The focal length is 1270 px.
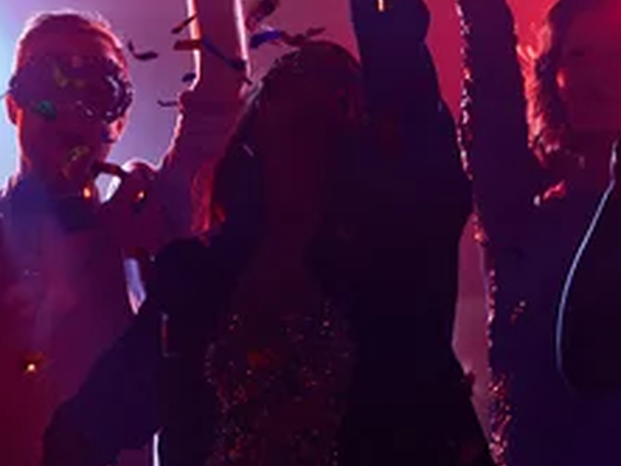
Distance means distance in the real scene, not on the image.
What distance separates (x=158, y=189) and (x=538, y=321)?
960 mm

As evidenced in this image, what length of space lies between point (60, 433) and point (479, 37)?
1277 millimetres

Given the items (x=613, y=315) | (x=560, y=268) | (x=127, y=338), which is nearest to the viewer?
(x=613, y=315)

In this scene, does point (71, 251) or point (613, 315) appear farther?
point (71, 251)

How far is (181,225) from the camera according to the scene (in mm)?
3018

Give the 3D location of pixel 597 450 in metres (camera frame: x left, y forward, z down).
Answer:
(-0.57, 2.55, 0.43)

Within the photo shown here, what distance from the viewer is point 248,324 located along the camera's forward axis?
1953 millimetres

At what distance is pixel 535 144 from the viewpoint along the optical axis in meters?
3.03

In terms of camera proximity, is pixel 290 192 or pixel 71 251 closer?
pixel 290 192

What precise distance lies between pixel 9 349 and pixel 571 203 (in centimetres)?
123

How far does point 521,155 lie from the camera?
8.97ft

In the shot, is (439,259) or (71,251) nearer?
(439,259)

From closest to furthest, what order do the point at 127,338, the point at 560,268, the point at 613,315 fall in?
the point at 613,315 < the point at 127,338 < the point at 560,268

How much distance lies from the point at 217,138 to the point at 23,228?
0.50m

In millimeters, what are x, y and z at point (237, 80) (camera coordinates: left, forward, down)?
(181, 3141, -380)

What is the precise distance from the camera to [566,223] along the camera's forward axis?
267 cm

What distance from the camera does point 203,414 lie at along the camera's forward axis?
6.43 feet

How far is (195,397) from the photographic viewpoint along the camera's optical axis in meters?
1.97

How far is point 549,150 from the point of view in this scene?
2.94 meters

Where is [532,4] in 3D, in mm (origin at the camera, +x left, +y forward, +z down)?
(-1071, 6040, -1104)

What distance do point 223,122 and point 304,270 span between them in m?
1.15

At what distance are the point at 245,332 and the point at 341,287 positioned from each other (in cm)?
16

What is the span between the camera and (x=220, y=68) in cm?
313
